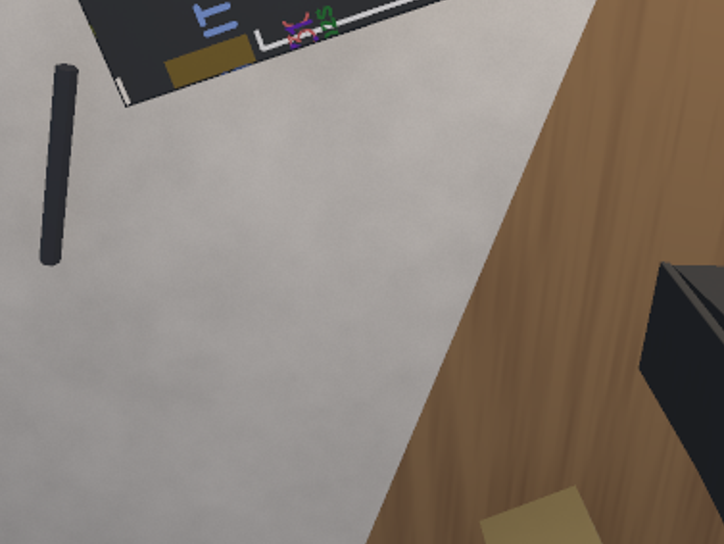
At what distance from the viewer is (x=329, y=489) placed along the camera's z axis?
0.362 meters

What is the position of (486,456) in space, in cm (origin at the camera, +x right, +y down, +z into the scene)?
(5.1, 7.6, 36.0)

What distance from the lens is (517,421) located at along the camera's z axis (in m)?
0.353

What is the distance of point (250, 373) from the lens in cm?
33.2

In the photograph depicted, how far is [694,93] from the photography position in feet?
0.960

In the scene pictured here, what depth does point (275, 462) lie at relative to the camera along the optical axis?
1.160ft

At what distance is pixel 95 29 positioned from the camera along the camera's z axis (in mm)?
194

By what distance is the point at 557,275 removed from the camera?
32.2cm

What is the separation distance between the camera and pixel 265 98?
281 mm

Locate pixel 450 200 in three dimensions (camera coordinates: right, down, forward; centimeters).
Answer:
(3.1, -2.6, 30.4)

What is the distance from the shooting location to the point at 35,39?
26.5 centimetres

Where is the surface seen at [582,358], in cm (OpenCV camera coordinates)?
(8.6, 3.3, 34.1)
